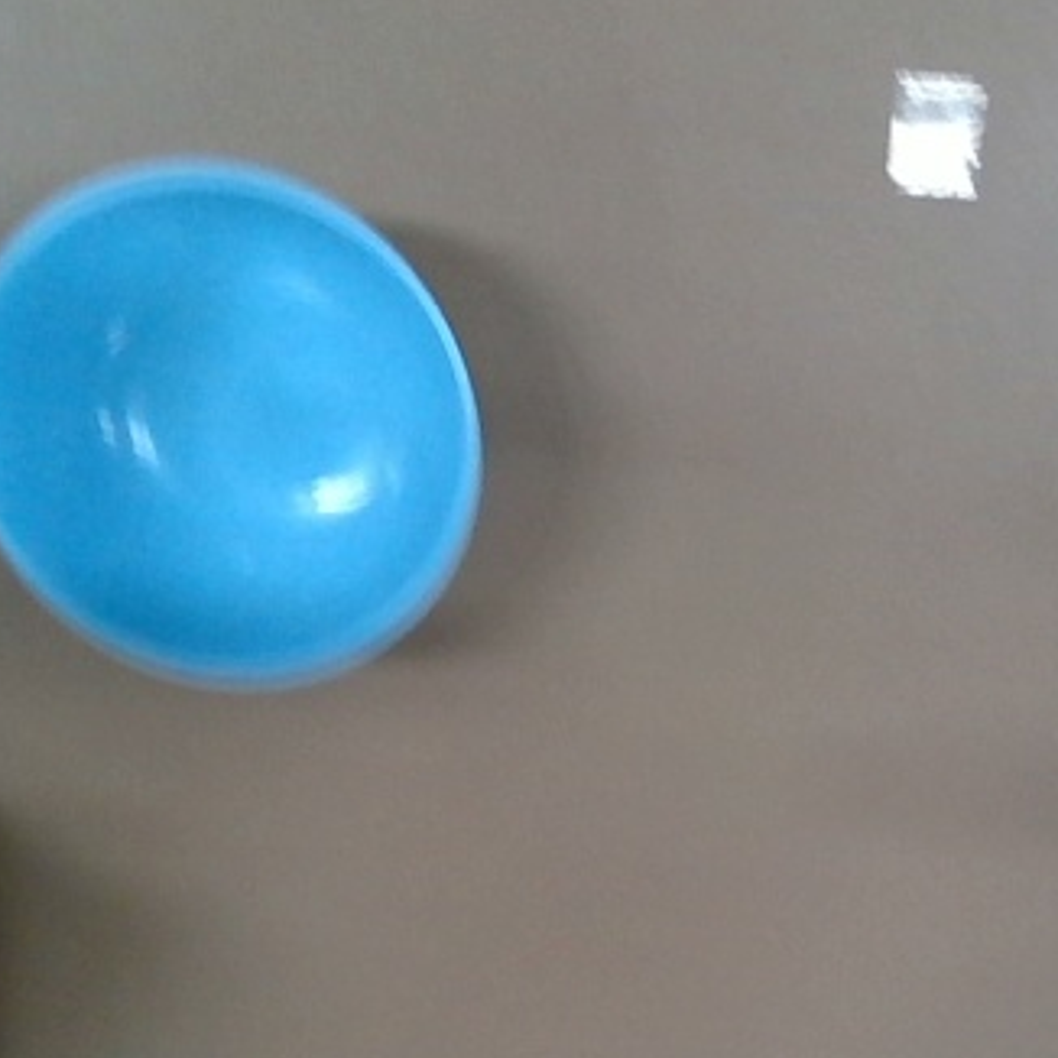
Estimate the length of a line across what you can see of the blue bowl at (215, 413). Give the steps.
Physical size: about 14.0 cm
Opposite edges: (217, 160), (217, 686)
Size in pixels = 686 - 160 = 526 px
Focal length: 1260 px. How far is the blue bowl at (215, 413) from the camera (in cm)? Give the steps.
Depth = focal length * physical size / size in pixels = 1260 * 14.0 / 526 = 33.5 cm
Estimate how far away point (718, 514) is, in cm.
39.8
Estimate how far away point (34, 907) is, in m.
0.426
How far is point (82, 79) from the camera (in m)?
0.352
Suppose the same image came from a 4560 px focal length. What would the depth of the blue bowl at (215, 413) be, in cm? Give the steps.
Depth = focal length * physical size / size in pixels = 4560 * 14.0 / 526 = 121.4 cm
